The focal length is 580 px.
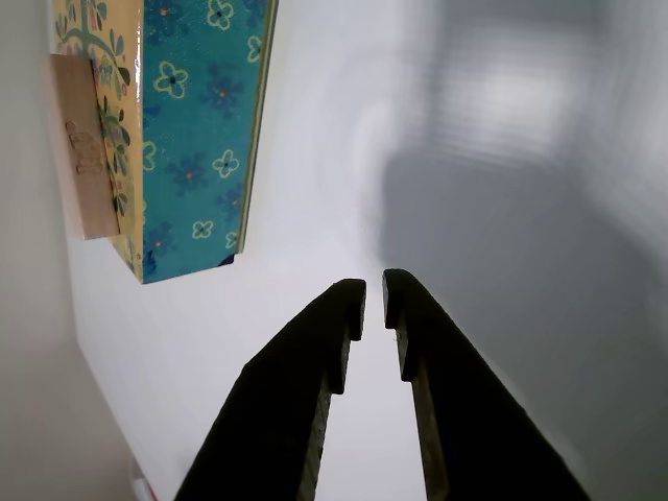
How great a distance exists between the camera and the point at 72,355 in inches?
25.79

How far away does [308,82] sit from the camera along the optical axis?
0.203 m

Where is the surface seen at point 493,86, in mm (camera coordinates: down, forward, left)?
(-43, 147, -32)

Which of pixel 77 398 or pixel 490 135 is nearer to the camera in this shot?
pixel 490 135

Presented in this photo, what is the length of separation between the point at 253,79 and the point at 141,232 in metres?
0.074

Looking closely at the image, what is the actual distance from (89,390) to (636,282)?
751 millimetres

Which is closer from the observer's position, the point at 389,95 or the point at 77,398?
the point at 389,95

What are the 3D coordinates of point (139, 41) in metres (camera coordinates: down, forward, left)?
(-0.067, 0.161, 0.077)

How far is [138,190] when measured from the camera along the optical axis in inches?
7.64

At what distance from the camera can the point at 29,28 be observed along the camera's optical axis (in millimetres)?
486

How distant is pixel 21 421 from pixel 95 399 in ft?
0.430

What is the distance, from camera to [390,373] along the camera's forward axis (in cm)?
20.0

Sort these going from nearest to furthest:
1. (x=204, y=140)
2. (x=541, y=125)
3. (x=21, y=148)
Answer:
(x=541, y=125) → (x=204, y=140) → (x=21, y=148)

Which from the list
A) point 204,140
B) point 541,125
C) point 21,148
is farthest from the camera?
point 21,148

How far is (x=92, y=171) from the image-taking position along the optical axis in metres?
0.199

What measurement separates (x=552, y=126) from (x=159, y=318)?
0.299 m

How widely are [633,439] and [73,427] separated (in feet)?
2.502

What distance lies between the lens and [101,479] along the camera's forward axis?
0.718m

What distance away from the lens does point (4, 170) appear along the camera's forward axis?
1.700 ft

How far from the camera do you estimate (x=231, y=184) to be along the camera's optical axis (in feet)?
0.768

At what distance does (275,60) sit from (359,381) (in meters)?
0.129

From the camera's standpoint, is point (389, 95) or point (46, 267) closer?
point (389, 95)

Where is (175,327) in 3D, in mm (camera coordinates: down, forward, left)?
(50, 336, 125)
